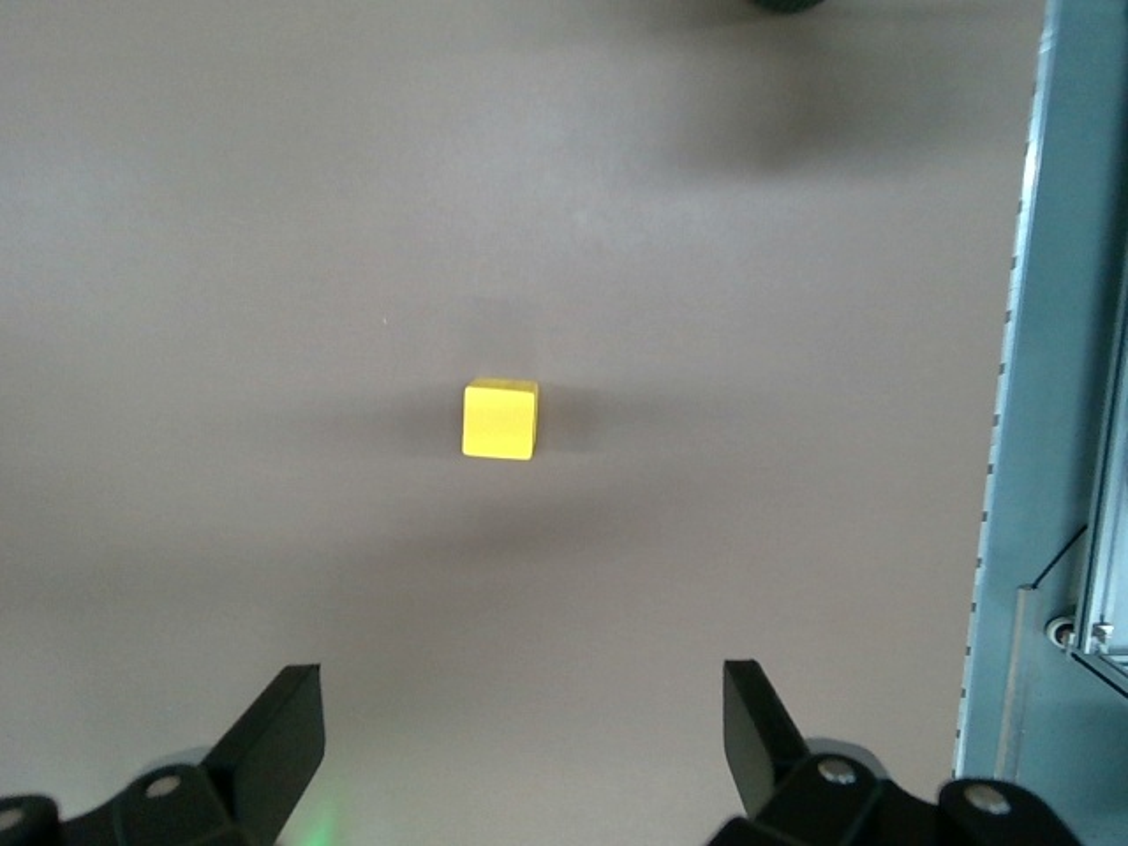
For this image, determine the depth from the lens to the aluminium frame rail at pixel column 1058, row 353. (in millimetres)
508 millimetres
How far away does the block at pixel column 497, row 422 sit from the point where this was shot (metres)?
0.479 metres
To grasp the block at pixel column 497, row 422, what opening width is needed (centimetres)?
5.3 centimetres
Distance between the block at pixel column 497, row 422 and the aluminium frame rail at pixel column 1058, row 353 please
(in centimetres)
42.2 centimetres
